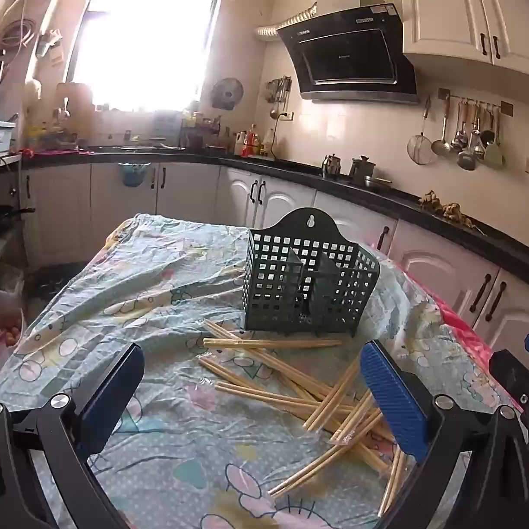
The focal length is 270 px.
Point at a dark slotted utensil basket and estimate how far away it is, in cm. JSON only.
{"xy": [307, 279], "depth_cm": 33.9}
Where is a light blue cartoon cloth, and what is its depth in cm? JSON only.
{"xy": [190, 462], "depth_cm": 17.6}
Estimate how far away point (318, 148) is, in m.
1.636
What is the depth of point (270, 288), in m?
0.330
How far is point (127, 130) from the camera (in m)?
1.626
